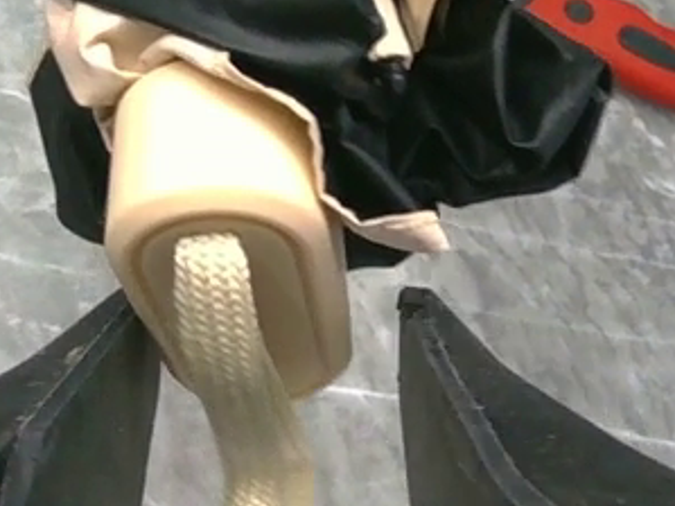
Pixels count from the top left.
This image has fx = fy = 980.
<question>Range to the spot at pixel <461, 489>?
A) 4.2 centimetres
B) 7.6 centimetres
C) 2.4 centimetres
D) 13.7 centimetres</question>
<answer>B</answer>
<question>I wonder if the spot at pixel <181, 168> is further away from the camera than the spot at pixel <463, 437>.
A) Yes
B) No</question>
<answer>A</answer>
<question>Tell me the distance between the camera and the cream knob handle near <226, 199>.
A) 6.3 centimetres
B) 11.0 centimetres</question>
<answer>B</answer>
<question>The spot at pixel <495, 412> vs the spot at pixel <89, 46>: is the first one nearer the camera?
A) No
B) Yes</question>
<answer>B</answer>
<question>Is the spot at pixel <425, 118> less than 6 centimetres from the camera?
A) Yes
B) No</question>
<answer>B</answer>
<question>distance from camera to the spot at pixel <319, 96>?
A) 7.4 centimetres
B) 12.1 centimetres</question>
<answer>B</answer>
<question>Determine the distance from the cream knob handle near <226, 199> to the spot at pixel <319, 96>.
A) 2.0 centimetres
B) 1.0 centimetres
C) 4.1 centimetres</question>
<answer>A</answer>
